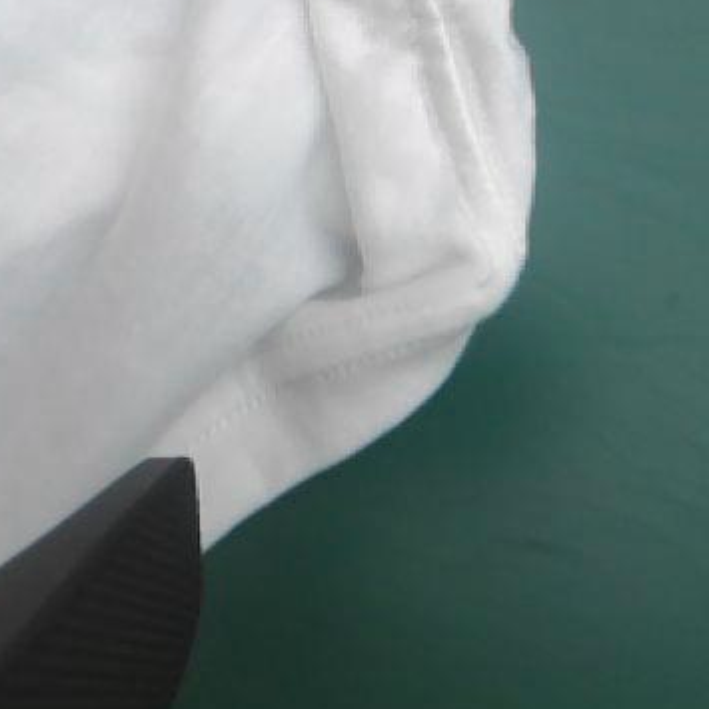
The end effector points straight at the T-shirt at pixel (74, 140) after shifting 6.6 cm left and 3.4 cm up.
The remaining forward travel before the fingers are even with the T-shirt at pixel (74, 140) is 6.4 cm.
